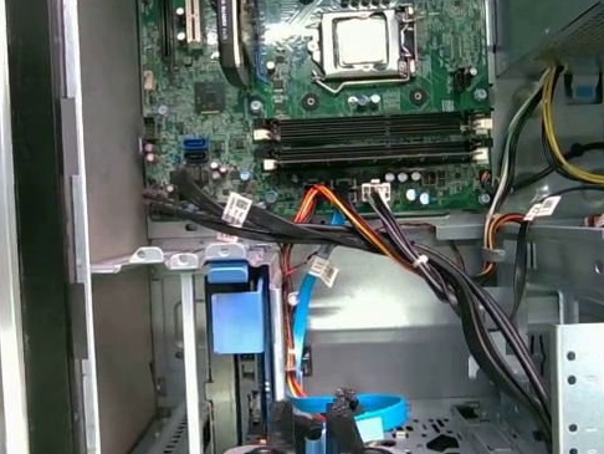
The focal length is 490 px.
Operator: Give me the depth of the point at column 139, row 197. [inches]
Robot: 13.2
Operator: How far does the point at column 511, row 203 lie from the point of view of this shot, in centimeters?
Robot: 35.5
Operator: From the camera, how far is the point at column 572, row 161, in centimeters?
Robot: 35.6
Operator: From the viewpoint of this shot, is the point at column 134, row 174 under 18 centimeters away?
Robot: No
